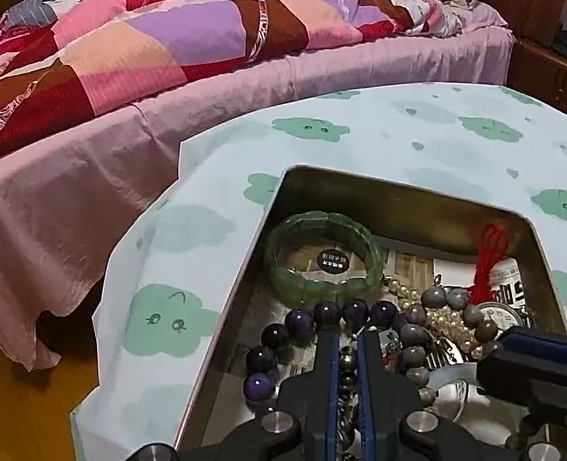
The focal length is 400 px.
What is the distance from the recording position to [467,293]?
20.8 cm

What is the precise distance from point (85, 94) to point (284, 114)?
50.6 centimetres

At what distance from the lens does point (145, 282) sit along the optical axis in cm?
21.6

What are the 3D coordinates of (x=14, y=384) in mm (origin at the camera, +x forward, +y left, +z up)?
(763, 681, -362)

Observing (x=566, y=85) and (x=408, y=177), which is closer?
(x=408, y=177)

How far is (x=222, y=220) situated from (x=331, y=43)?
88.8cm

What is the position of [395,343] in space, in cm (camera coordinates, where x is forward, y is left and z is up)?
(16.6, -4.9, -5.0)

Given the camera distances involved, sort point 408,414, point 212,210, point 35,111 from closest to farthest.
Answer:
point 408,414
point 212,210
point 35,111

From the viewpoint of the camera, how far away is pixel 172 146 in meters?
0.758

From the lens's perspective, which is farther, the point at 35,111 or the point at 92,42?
the point at 92,42

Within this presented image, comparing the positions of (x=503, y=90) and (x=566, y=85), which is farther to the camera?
(x=566, y=85)

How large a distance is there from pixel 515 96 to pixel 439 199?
329mm

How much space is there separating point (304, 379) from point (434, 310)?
0.378ft

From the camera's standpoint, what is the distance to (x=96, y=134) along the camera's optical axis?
2.171 ft

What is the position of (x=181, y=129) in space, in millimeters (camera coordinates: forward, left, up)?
(757, 205, 198)

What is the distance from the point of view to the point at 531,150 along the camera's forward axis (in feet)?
1.108

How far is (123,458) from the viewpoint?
0.471 ft

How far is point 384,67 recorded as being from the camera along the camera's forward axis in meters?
1.015

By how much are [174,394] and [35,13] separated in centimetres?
161.5

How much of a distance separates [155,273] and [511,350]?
0.184 metres

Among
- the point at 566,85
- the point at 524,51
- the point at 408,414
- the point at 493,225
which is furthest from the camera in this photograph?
the point at 524,51

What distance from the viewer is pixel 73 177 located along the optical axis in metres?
0.657

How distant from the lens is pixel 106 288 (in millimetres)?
269
